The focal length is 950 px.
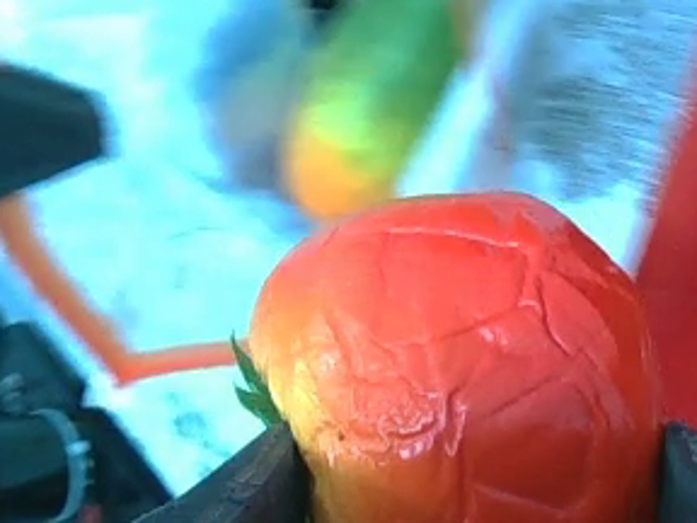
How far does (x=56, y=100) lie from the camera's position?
9.40 inches

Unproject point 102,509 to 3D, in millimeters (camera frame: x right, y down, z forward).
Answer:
(-136, 140, 551)

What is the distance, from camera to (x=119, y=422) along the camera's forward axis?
0.550 metres

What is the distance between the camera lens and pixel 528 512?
12.5cm

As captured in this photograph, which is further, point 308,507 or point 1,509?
point 1,509

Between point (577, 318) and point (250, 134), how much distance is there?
355mm

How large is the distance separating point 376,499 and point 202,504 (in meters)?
0.028

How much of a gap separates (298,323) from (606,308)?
0.045 m

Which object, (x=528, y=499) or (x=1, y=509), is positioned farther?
(x=1, y=509)

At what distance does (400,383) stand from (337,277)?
0.020 meters

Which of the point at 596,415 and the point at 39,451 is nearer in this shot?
the point at 596,415

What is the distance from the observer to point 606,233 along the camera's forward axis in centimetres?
33.2

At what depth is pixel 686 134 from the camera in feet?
0.766

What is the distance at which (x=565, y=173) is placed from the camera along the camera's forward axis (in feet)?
1.129

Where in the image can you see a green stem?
[255,388]

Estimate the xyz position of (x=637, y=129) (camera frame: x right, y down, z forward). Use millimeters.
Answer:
(100, -46, 323)

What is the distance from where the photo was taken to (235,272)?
1.571 feet

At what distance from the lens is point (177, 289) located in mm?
513
